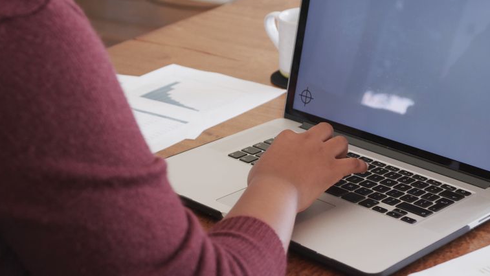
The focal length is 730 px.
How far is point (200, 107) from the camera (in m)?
1.121
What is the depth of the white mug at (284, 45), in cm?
117.2
